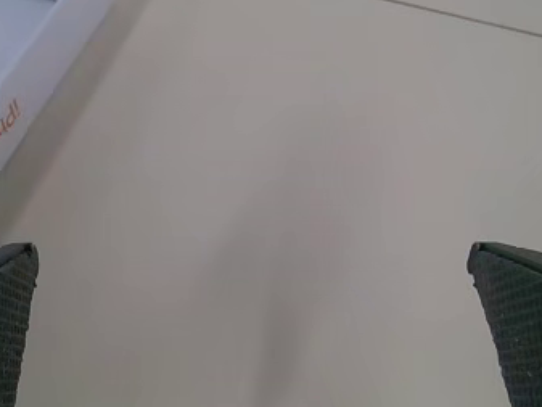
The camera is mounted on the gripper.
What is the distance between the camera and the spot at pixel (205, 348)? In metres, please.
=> 0.170 m
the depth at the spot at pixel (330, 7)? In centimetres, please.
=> 25.7 cm
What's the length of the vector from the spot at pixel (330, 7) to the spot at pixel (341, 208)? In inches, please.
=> 3.9 in
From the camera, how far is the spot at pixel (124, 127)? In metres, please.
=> 0.217 m
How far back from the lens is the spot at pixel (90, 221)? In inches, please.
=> 7.6 in
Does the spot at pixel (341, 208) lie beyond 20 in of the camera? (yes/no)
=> no
